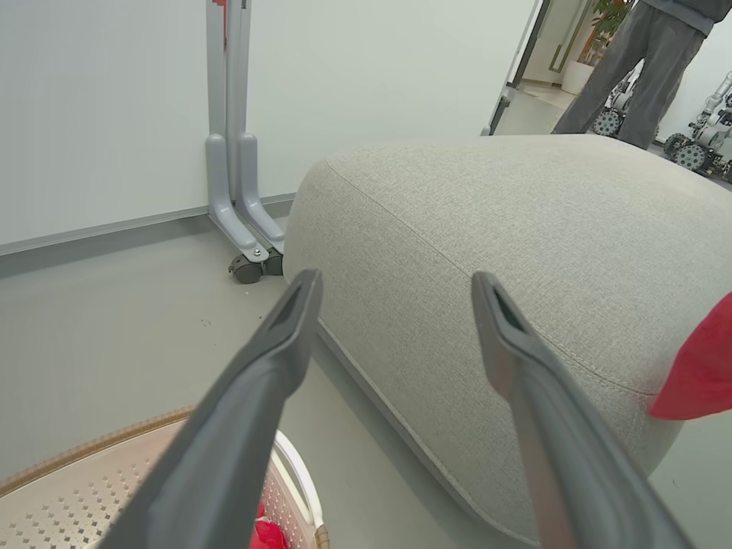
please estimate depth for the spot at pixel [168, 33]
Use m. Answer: 0.596 m
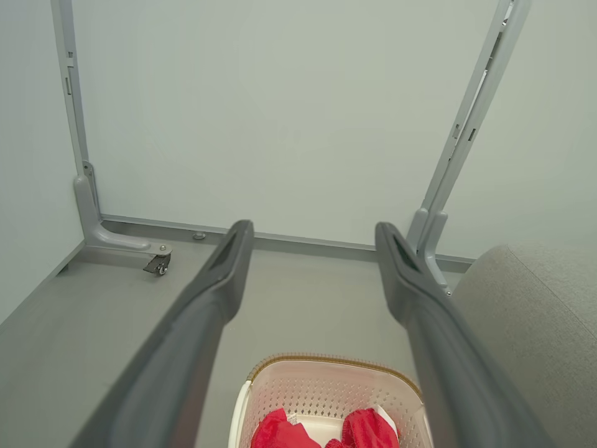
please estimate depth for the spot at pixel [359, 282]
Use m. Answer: 0.951 m
